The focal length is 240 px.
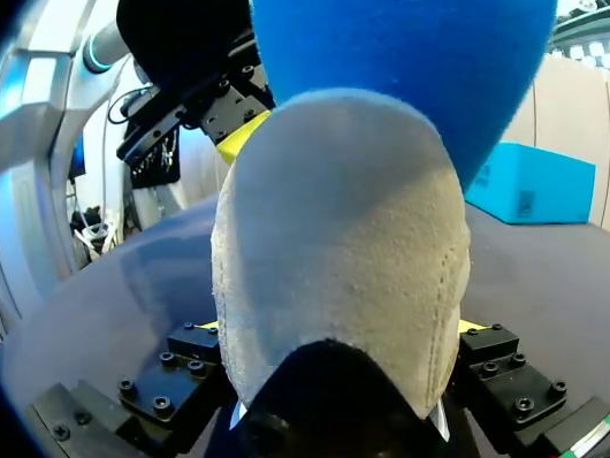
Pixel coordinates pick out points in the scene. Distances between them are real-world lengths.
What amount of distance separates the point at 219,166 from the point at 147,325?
2.049m

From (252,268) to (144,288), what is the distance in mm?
214

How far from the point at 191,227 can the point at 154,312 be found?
23.1cm

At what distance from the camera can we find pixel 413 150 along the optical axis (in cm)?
4.9

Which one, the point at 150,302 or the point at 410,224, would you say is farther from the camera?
the point at 150,302

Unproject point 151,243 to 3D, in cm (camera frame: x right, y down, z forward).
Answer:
(-23.7, 2.2, 31.7)

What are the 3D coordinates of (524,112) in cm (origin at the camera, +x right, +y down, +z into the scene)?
(165.2, -93.0, 112.6)

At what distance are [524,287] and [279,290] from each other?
0.228 metres

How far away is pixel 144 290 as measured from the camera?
198 millimetres

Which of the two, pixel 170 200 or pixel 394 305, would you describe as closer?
pixel 394 305

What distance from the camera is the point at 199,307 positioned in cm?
17.6

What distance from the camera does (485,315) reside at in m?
0.133

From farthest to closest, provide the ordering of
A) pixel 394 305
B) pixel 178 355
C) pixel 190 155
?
pixel 190 155 → pixel 178 355 → pixel 394 305

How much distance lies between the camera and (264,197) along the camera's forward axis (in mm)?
56

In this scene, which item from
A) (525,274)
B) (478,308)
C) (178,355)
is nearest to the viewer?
(178,355)

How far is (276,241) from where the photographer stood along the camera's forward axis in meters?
0.055

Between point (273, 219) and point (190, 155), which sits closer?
point (273, 219)

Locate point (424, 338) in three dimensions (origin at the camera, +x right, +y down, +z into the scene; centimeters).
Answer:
(2.8, 2.8, 5.0)

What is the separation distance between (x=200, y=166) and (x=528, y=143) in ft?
9.200

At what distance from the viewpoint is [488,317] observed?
0.131m

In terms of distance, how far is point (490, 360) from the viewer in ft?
0.185

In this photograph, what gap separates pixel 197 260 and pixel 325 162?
0.251m

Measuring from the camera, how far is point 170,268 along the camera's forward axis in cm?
24.1
